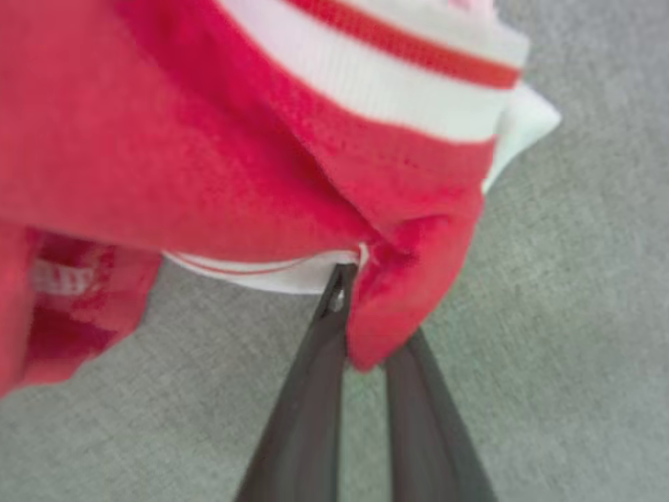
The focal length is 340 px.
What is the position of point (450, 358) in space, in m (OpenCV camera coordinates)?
(0.035, 0.032, 0.100)

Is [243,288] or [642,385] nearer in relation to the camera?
[243,288]

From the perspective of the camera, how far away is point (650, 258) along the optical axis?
0.320ft

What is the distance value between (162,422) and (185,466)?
18 millimetres

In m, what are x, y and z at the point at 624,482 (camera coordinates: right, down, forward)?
(0.118, 0.095, 0.125)

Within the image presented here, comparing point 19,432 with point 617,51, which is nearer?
point 617,51

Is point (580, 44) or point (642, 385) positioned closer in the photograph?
point (580, 44)

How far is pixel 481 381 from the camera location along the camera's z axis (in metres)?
0.104

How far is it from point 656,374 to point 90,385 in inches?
7.26

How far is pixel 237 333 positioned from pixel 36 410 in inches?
2.58

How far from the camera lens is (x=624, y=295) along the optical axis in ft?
0.328

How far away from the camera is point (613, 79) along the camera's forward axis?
0.083 meters

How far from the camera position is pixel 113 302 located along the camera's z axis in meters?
0.087

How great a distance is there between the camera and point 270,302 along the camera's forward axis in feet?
0.299

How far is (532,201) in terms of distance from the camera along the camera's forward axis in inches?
3.51

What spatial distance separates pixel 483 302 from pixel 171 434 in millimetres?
101

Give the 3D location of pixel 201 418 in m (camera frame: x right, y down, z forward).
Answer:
(-0.039, 0.049, 0.101)

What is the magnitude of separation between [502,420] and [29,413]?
0.145m

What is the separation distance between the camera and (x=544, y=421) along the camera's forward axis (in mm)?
110

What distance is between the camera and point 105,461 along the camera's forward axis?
106 millimetres
